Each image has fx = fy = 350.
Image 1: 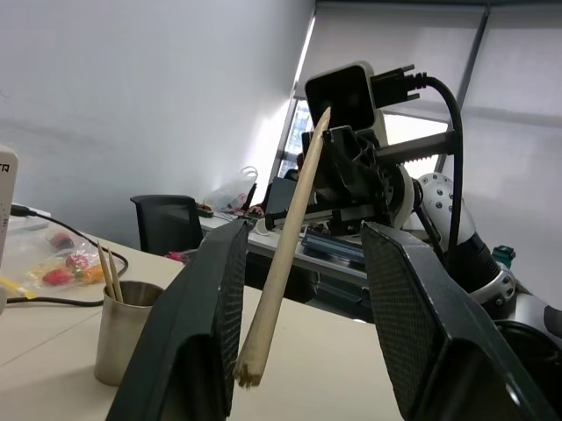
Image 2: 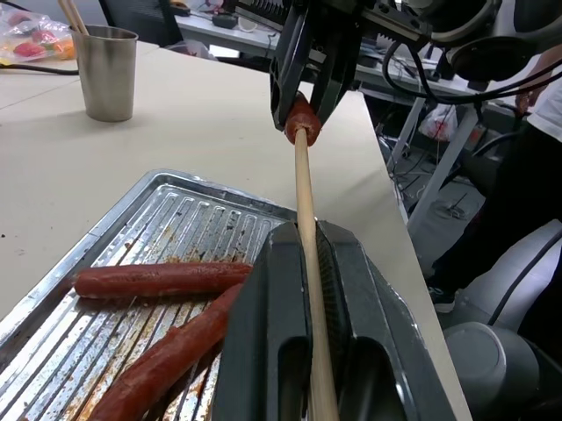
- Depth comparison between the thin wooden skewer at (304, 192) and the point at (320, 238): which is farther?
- The thin wooden skewer at (304, 192).
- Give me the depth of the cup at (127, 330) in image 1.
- 13.7 in.
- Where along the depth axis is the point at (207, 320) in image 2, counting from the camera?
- 6.7 in.
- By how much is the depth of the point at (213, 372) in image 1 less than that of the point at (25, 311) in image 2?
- 4.0 in.
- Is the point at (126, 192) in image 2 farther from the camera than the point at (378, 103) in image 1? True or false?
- True.
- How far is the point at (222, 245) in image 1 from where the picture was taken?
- 3.1 in.
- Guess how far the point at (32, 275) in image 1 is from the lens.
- 19.0 in.
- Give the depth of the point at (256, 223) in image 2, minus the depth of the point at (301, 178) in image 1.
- 5.6 in.
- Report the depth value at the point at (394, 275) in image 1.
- 3.0 in.
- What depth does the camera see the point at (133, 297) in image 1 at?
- 15.2 in.
